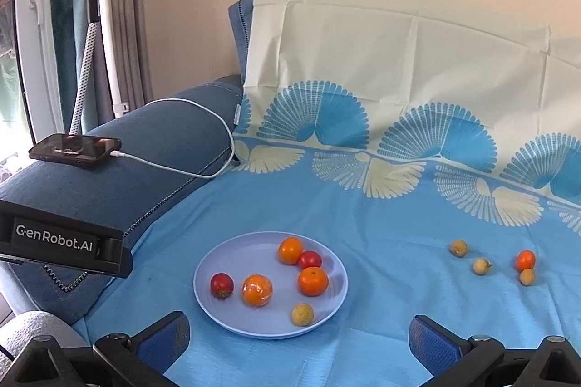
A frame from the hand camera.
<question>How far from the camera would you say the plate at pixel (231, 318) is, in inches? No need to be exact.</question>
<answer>I'd say 15 inches.</answer>
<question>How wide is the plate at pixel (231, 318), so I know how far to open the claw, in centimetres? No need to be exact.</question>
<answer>Roughly 20 centimetres.</answer>
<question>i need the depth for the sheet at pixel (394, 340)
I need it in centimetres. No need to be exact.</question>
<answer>I'd say 37 centimetres.</answer>
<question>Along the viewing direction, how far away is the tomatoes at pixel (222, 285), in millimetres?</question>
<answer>It's about 411 millimetres away.</answer>
